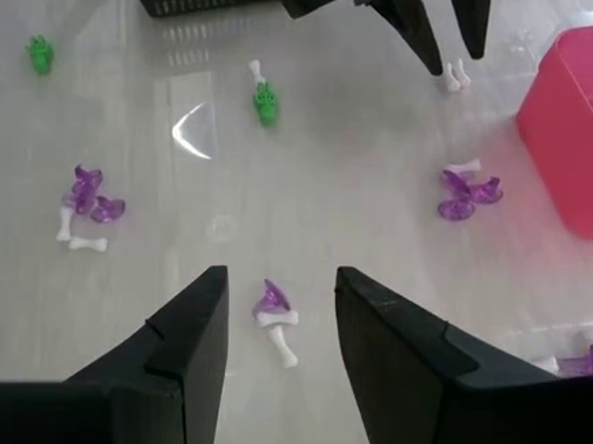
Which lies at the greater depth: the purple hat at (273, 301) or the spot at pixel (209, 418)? the purple hat at (273, 301)
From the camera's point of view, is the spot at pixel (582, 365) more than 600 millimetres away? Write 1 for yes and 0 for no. 0
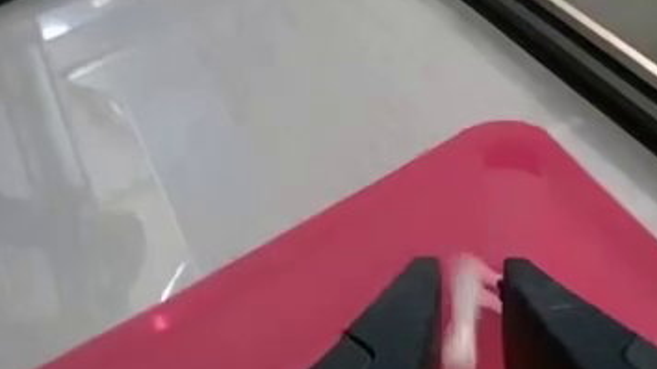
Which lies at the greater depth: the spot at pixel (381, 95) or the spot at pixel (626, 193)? the spot at pixel (381, 95)
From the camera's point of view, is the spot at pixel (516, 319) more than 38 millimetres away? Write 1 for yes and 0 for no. 1
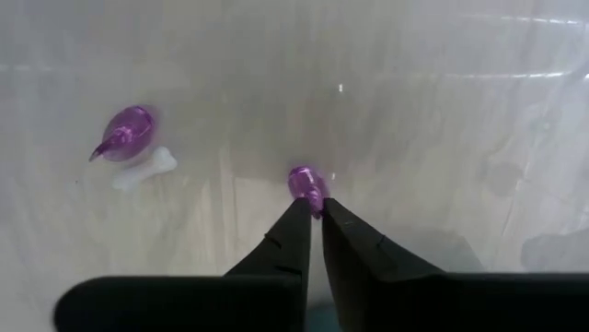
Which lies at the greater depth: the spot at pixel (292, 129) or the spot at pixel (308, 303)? the spot at pixel (308, 303)
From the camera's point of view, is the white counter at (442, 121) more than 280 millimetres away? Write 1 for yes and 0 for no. 0
